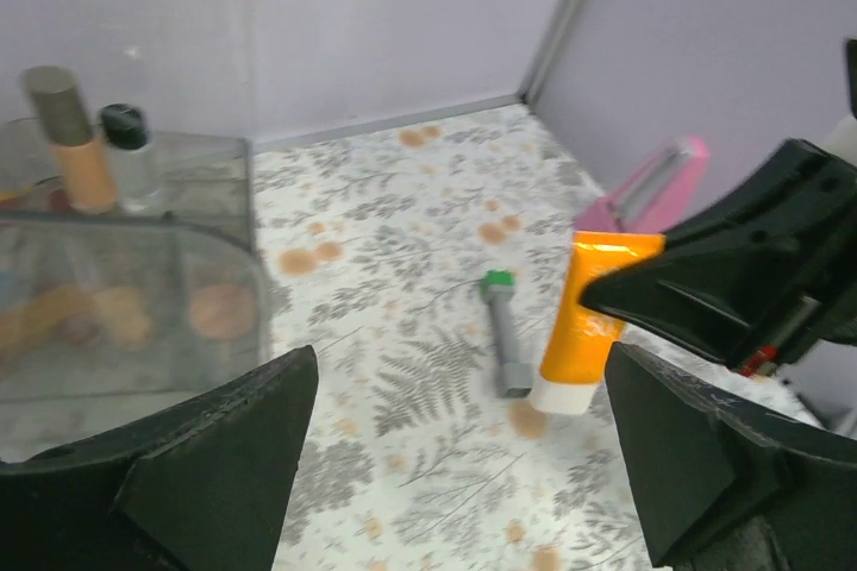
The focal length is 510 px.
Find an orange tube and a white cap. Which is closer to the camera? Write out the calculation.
Orange tube: pixel (585, 333), depth ≈ 25.6 cm
White cap: pixel (557, 397), depth ≈ 28.5 cm
Depths: 25.6 < 28.5
Closer to the camera: orange tube
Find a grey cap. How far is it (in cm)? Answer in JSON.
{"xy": [49, 80], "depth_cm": 34.3}
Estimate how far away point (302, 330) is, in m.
0.541
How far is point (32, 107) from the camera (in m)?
0.346
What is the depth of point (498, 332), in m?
0.598
